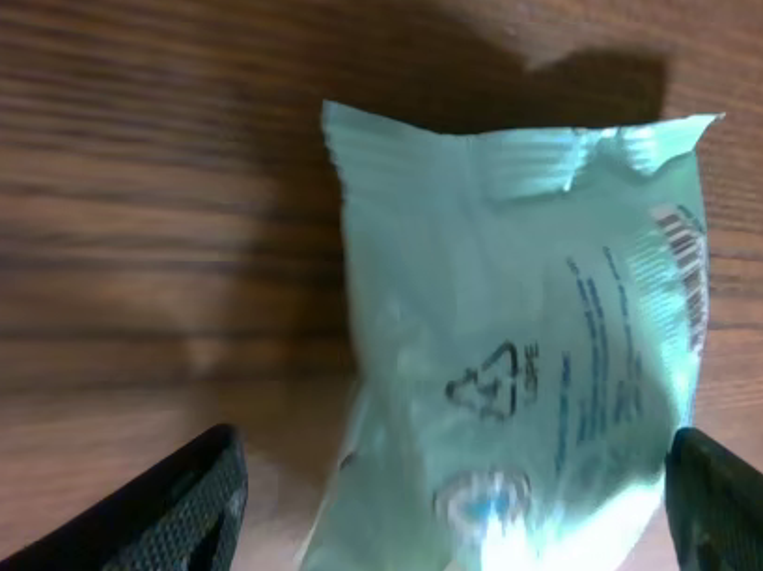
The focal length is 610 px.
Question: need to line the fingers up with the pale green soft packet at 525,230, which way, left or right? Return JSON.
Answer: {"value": "right"}

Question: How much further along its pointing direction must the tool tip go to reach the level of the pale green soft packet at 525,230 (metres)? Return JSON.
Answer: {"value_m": 0.017}

